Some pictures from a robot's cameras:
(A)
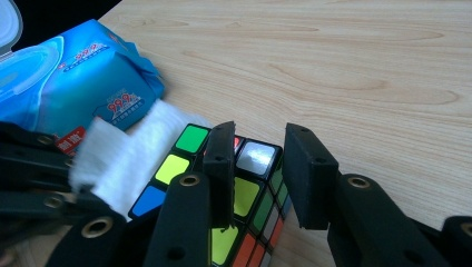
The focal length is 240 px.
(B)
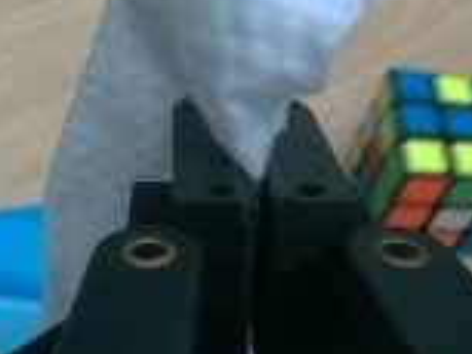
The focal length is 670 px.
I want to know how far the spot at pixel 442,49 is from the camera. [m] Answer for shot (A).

It's roughly 0.180 metres from the lens.

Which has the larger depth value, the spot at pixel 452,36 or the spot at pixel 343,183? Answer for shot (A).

The spot at pixel 452,36 is further.

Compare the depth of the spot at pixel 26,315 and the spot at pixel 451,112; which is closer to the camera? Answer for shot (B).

The spot at pixel 26,315 is in front.

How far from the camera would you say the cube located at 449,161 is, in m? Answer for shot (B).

0.265 metres, roughly.

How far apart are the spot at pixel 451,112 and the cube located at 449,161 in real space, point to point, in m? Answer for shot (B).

It comes to 0.027 metres.

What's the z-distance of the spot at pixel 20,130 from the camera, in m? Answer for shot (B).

Looks like 0.313 metres.

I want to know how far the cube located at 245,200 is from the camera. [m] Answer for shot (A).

I'd estimate 0.088 metres.

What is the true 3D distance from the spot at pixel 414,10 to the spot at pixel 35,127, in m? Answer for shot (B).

approx 0.239 metres

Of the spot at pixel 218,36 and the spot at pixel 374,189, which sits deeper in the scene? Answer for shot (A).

My answer is the spot at pixel 218,36.

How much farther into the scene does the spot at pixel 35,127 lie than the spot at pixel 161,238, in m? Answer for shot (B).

The spot at pixel 35,127 sits 0.243 metres further back.

